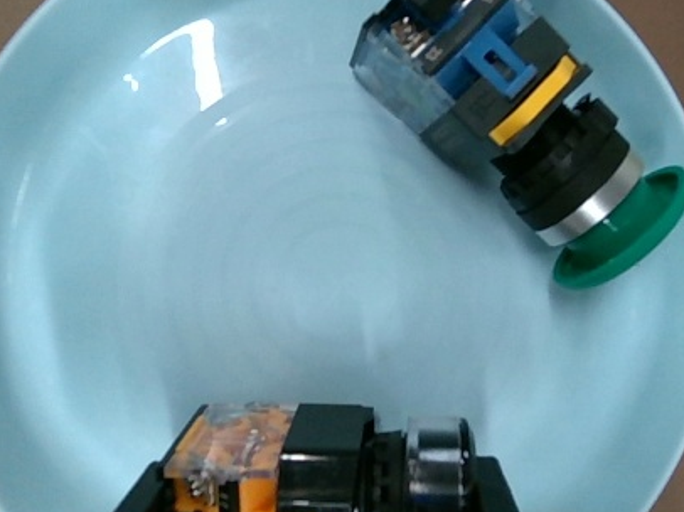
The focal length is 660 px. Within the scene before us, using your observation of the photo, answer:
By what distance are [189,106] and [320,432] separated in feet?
0.28

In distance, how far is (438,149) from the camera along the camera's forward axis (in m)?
0.16

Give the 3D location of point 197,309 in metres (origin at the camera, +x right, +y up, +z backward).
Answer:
(-0.037, -0.014, -0.169)

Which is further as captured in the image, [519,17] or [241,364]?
[241,364]

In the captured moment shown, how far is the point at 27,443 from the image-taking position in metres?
0.16

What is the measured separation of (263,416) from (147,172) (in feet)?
0.22

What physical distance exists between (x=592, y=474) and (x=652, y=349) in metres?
0.04

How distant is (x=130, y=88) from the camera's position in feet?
0.54

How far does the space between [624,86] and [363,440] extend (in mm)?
104

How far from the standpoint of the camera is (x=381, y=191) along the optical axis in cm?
16.9

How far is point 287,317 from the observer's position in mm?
170

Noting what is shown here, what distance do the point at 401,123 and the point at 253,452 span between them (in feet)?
0.29

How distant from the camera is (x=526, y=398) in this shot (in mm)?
173

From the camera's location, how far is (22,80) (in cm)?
15.0

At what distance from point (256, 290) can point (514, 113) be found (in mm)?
78

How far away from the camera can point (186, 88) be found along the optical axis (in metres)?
0.17

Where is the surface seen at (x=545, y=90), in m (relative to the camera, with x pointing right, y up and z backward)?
(0.042, 0.034, -0.133)

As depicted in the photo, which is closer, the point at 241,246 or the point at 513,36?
the point at 513,36

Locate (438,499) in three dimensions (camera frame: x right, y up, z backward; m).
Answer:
(0.019, -0.048, -0.130)

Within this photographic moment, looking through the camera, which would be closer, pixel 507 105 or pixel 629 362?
pixel 507 105

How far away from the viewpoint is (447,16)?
0.439ft
